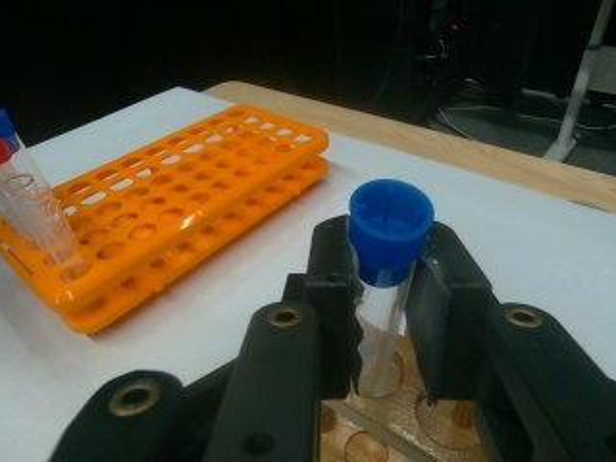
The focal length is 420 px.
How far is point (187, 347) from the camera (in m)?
0.258
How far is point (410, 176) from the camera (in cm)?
39.6
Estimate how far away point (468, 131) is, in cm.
178.6
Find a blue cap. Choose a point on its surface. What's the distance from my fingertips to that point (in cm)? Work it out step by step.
Where the fingertips would meet: at (371, 254), depth ≈ 11.2 cm
Blue cap: at (391, 206), depth ≈ 7.6 cm
Ahead = object depth − fingertip depth = 7.6 − 11.2 = -3.6 cm
Right of the fingertips ≈ 0.1 cm
Down from the fingertips ≈ -1.1 cm
Total distance = √(ahead² + right² + down²) = √((-3.6)² + 0.1² + (-1.1)²) = 3.8 cm
